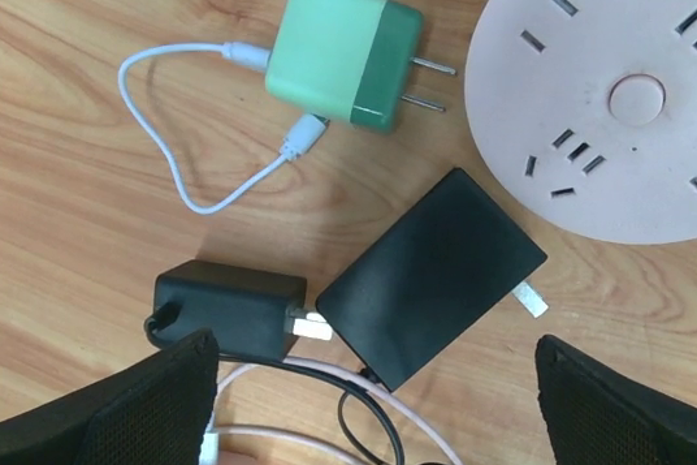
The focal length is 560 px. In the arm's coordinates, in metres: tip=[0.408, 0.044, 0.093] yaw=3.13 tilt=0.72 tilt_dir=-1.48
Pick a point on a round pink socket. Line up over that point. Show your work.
Round pink socket: at (667, 87)
Where the gripper would land: (387, 301)
Error right in the picture ≈ 0.077 m
Error up in the picture ≈ 0.069 m
Picture right, in the arm's axes = (cos(yaw), sin(yaw)) = (cos(3.13), sin(3.13)) = (-1.000, 0.012)
Picture up, in the arm's axes = (-sin(yaw), cos(yaw)) = (-0.012, -1.000)
Move = error right * picture right + error up * picture up = 0.077 * (-1.000, 0.012) + 0.069 * (-0.012, -1.000) = (-0.078, -0.068) m
Goal = tip + move = (0.408, 0.044) + (-0.078, -0.068) = (0.330, -0.024) m
Length of the move = sqrt((-0.078)^2 + (-0.068)^2) = 0.103 m
Lined up before the move (within 0.02 m)? 0.103 >= 0.02, so no
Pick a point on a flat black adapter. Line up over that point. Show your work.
Flat black adapter: at (433, 278)
Where the gripper would land: (387, 301)
Error right in the picture ≈ 0.016 m
Error up in the picture ≈ 0.009 m
Picture right, in the arm's axes = (cos(yaw), sin(yaw)) = (cos(3.13), sin(3.13)) = (-1.000, 0.012)
Picture up, in the arm's axes = (-sin(yaw), cos(yaw)) = (-0.012, -1.000)
Move = error right * picture right + error up * picture up = 0.016 * (-1.000, 0.012) + 0.009 * (-0.012, -1.000) = (-0.016, -0.009) m
Goal = tip + move = (0.408, 0.044) + (-0.016, -0.009) = (0.392, 0.035) m
Length of the move = sqrt((-0.016)^2 + (-0.009)^2) = 0.018 m
Lined up before the move (within 0.02 m)? 0.018 < 0.02, so yes
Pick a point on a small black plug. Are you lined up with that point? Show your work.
Small black plug: at (229, 309)
Where the gripper would land: (387, 301)
Error right in the picture ≈ -0.055 m
Error up in the picture ≈ -0.004 m
Picture right, in the arm's axes = (cos(yaw), sin(yaw)) = (cos(3.13), sin(3.13)) = (-1.000, 0.012)
Picture up, in the arm's axes = (-sin(yaw), cos(yaw)) = (-0.012, -1.000)
Move = error right * picture right + error up * picture up = -0.055 * (-1.000, 0.012) + (-0.004) * (-0.012, -1.000) = (0.055, 0.003) m
Goal = tip + move = (0.408, 0.044) + (0.055, 0.003) = (0.463, 0.047) m
Length of the move = sqrt(0.055^2 + 0.003^2) = 0.055 m
Lined up (within 0.02 m)? 0.055 >= 0.02, so no
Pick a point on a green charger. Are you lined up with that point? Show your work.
Green charger: at (349, 52)
Where the gripper would land: (387, 301)
Error right in the picture ≈ -0.014 m
Error up in the picture ≈ 0.082 m
Picture right, in the arm's axes = (cos(yaw), sin(yaw)) = (cos(3.13), sin(3.13)) = (-1.000, 0.012)
Picture up, in the arm's axes = (-sin(yaw), cos(yaw)) = (-0.012, -1.000)
Move = error right * picture right + error up * picture up = -0.014 * (-1.000, 0.012) + 0.082 * (-0.012, -1.000) = (0.013, -0.082) m
Goal = tip + move = (0.408, 0.044) + (0.013, -0.082) = (0.421, -0.038) m
Length of the move = sqrt(0.013^2 + (-0.082)^2) = 0.083 m
Lined up (within 0.02 m)? 0.083 >= 0.02, so no
